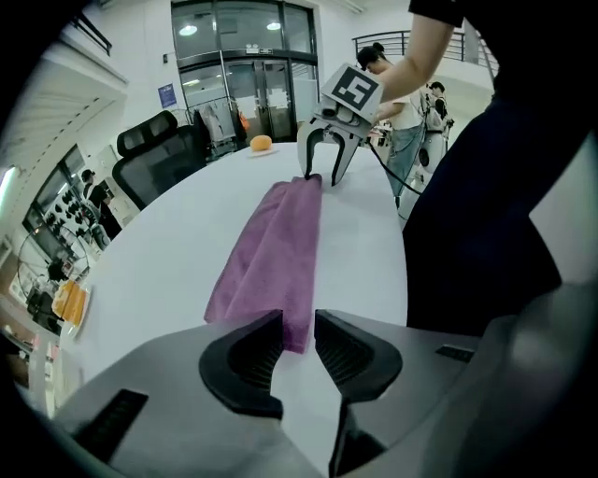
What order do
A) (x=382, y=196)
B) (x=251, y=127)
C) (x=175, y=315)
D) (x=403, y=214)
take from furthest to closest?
1. (x=251, y=127)
2. (x=403, y=214)
3. (x=382, y=196)
4. (x=175, y=315)

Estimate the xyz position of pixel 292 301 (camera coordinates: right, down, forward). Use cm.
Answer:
(-0.5, 6.2, 13.3)

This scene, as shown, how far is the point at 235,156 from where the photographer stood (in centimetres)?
53.9

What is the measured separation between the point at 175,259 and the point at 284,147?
60.3 cm

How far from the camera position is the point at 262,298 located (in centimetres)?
13.2

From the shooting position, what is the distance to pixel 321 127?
200 mm

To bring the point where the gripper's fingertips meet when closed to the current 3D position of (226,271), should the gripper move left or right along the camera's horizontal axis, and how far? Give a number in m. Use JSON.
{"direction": "left", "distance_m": 0.091}

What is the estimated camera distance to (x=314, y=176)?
278 millimetres

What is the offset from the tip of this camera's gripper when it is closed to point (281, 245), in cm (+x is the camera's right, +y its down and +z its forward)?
(-2.8, -4.6, 5.7)

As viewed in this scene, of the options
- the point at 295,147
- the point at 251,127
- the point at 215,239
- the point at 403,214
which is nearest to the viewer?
the point at 215,239

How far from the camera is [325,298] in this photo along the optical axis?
0.418 feet

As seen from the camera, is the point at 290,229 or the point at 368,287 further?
the point at 290,229

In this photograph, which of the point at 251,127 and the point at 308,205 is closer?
the point at 308,205

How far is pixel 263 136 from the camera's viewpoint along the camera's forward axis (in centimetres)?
50.4

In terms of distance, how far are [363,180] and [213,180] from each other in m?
0.41

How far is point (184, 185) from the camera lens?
0.39 m

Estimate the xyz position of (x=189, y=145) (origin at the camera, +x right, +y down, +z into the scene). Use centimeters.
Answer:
(-62.8, -54.2, 60.0)

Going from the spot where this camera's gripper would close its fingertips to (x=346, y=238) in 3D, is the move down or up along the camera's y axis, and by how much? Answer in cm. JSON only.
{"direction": "up", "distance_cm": 5.4}

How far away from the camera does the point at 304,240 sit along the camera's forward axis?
6.81 inches

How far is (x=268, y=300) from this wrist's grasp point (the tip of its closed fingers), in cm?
4.4

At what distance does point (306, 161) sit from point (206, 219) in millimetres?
211

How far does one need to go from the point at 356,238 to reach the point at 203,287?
0.647 ft

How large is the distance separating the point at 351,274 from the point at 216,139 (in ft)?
11.84

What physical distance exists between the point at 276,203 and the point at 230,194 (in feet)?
0.43

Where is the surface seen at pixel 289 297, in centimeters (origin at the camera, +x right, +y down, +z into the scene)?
(-0.9, 5.9, 13.5)

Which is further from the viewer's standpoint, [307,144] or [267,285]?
[307,144]

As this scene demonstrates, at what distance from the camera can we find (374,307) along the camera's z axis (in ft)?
0.38
